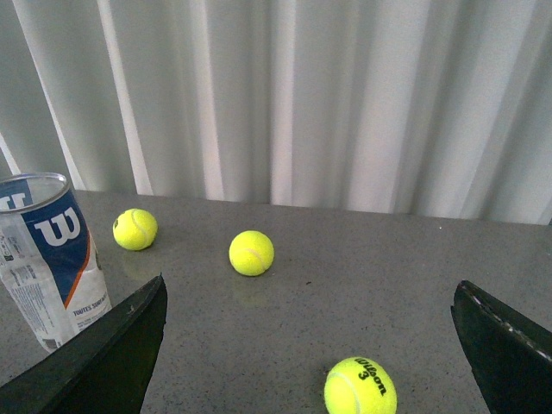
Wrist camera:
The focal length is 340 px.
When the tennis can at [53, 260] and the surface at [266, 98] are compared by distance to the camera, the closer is the tennis can at [53, 260].
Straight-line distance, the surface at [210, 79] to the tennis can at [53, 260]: 15.9 inches.
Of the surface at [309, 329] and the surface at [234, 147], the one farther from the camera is the surface at [234, 147].
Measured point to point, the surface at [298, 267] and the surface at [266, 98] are 12.3 inches apart.
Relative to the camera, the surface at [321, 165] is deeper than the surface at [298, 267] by 5.5 inches.
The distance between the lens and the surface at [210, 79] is 23.0 inches.
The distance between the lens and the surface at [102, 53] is 23.7 inches.
